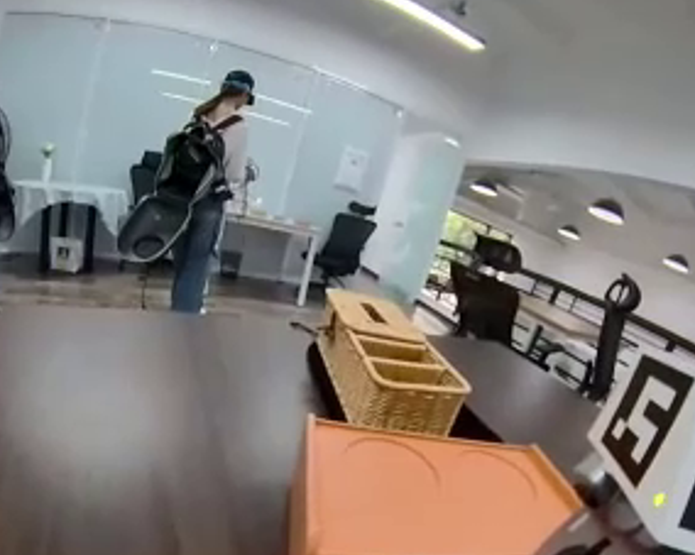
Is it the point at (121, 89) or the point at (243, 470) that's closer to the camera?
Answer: The point at (243, 470).
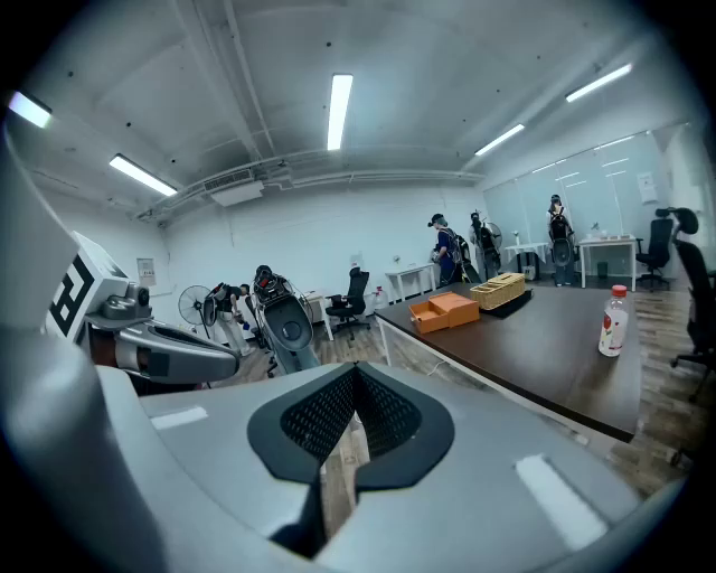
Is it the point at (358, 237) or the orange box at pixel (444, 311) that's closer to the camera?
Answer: The orange box at pixel (444, 311).
